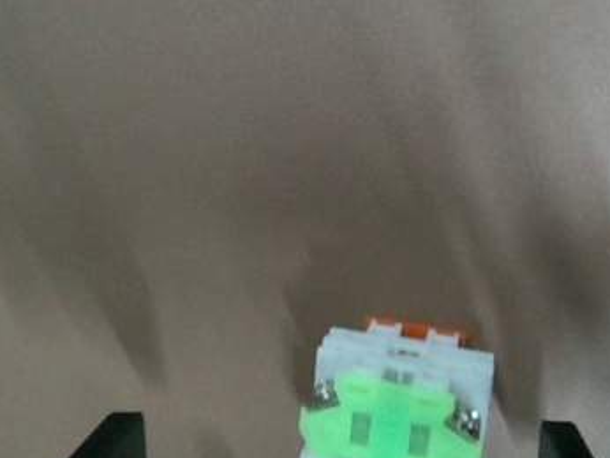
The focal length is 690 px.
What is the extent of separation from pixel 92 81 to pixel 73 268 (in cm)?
4.8

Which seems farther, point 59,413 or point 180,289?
point 59,413

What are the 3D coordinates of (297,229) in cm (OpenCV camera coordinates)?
(-0.1, 0.0, 16.0)

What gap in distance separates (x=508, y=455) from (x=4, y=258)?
136 millimetres

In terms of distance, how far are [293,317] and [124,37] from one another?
0.248ft

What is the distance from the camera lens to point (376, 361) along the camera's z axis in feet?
0.458

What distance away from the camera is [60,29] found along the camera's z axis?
16.3cm

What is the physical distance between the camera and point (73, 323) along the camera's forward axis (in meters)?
0.185

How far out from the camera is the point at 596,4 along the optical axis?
0.420 ft

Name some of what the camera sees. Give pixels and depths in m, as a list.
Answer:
- green button (392,443): 0.135 m

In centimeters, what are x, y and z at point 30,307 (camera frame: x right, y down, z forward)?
(-7.0, 2.0, 18.7)

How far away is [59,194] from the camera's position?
175 millimetres

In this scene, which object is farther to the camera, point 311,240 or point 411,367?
point 311,240

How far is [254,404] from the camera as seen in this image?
0.176 m

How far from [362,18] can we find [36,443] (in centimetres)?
14.6

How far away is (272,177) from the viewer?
0.519 ft

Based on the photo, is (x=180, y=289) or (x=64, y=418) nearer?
(x=180, y=289)

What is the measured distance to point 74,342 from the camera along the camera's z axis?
0.612 feet
